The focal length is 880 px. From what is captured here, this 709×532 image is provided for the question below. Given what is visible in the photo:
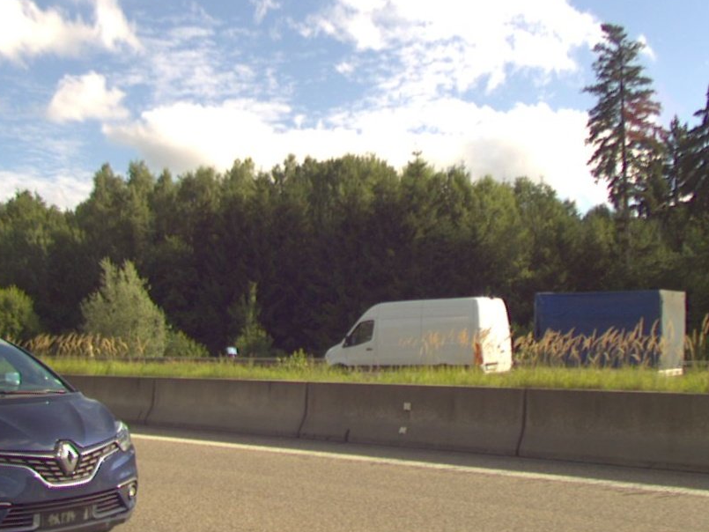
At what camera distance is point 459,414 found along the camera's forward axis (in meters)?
11.4

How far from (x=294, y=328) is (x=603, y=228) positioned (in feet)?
83.0

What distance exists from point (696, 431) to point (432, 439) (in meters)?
3.22

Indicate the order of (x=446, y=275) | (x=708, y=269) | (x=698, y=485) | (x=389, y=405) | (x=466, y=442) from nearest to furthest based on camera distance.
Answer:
(x=698, y=485)
(x=466, y=442)
(x=389, y=405)
(x=446, y=275)
(x=708, y=269)

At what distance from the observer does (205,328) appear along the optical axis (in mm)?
74242

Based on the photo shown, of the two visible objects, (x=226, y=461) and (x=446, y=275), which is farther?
(x=446, y=275)

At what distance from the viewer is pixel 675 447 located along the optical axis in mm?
9739

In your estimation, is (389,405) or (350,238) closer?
(389,405)

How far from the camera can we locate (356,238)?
6986 cm

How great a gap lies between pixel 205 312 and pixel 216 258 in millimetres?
4790

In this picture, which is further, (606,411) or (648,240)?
(648,240)

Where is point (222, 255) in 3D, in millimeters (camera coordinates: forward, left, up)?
(75691, 11517, 855)

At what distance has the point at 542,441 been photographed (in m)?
10.6

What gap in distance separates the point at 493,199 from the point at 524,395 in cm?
6323

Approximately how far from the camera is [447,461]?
1035 centimetres

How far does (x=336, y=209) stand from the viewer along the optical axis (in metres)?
71.4

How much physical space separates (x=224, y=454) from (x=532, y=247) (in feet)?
191

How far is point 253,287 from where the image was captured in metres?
73.7

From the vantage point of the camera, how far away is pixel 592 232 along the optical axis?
225 ft

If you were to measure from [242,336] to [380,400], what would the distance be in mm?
62283

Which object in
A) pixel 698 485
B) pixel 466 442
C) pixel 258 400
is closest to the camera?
pixel 698 485

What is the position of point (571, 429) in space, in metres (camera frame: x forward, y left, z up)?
(10.51, -2.55, -1.89)

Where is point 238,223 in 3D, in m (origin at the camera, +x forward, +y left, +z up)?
(77.07, 10.28, 3.60)
